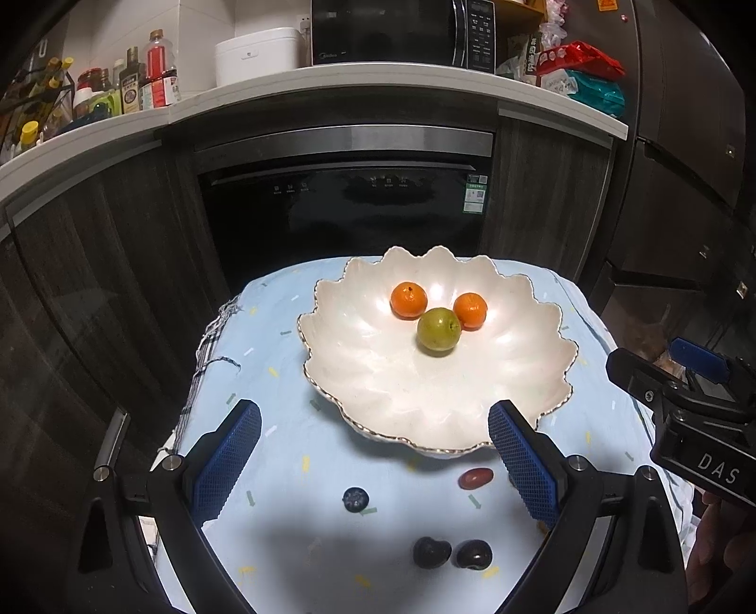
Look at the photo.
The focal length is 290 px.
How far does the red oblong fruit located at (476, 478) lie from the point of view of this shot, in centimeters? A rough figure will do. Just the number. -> 21
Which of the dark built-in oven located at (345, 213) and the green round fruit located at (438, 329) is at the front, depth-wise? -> green round fruit
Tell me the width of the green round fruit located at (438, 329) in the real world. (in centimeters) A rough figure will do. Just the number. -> 5
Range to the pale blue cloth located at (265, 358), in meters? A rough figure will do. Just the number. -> 0.32
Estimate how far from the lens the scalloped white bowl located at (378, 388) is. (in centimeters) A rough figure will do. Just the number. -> 29
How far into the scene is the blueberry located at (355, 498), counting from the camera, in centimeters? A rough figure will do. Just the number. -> 20
